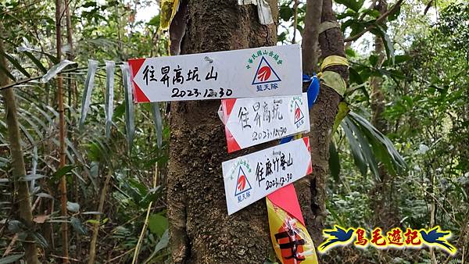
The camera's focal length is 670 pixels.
- Depth to pixel (251,30), please.
- 1.23 meters
- How far is the green leaf at (365,149) to the bamboo leaf at (128,105)?
- 0.83 meters
- Please compare the bamboo leaf at (128,105) and the green leaf at (365,149) and say which is nearer to the camera.
- the bamboo leaf
- Say the depth of pixel (363,138).
- 1.82 meters
- Quick one: depth of pixel (160,94)?
- 1.17 meters
- Say the depth of pixel (257,226).
- 1.20 meters
